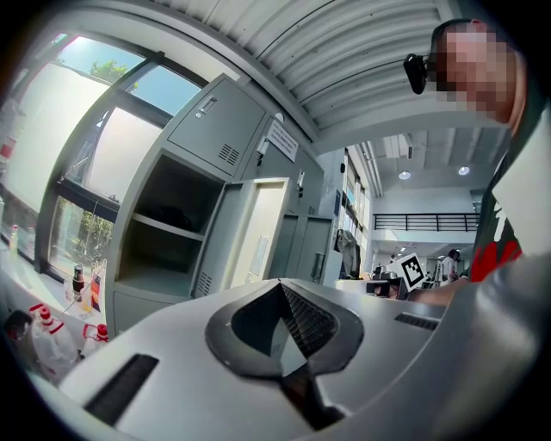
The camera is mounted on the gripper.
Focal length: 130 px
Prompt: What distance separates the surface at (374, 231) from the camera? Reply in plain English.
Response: Relative to the camera, the surface at (374, 231) sits at a depth of 549.5 centimeters.

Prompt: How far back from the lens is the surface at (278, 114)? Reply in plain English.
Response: From the lens, the surface at (278, 114) is about 66.2 centimeters away.

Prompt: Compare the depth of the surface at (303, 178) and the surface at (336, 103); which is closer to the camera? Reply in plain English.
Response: In this photo, of the surface at (303, 178) and the surface at (336, 103), the one closer to the camera is the surface at (303, 178).

